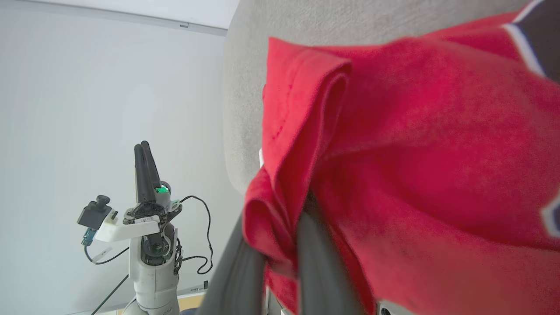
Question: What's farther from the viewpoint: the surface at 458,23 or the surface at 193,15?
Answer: The surface at 193,15

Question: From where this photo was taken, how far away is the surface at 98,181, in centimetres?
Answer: 72.1 cm

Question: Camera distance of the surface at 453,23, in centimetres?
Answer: 11.3 cm

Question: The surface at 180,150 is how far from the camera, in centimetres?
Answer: 81.3 cm

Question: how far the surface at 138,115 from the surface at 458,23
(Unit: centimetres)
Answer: 87.1 cm

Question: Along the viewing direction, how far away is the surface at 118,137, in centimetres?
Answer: 72.8 cm

